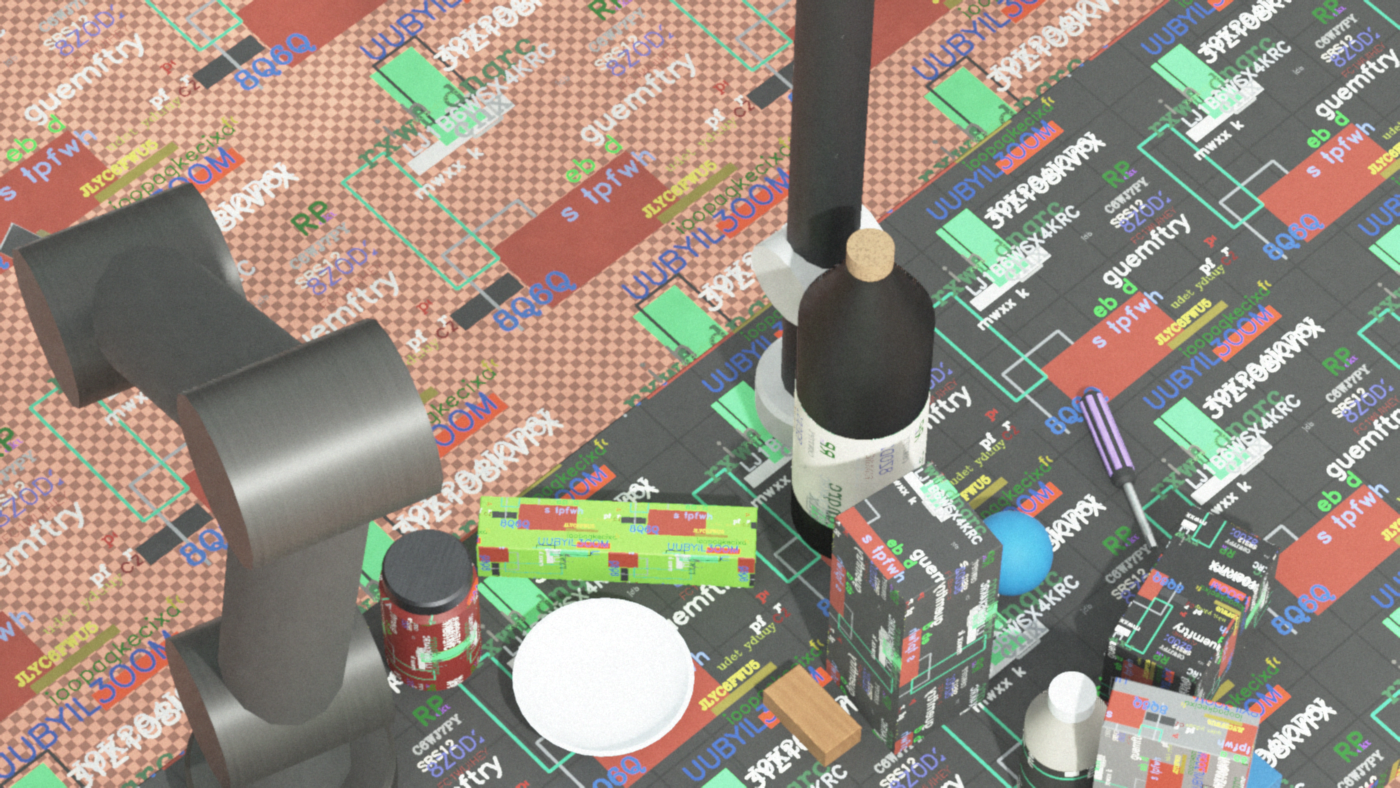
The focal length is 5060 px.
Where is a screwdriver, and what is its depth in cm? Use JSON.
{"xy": [1114, 455], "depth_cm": 343.1}
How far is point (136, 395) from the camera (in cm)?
456.9
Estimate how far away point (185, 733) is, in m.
4.380
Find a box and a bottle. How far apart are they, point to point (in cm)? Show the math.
Box: at (912, 606), depth ≈ 316.8 cm
Bottle: at (858, 384), depth ≈ 321.8 cm
Offset in the image plane ≈ 14.3 cm
Depth offset = 321.8 - 316.8 = 5.0 cm
Total distance = √(offset in the image plane² + depth offset²) = √(14.3² + 5.0²) = 15.1 cm
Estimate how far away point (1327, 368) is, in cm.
349.1
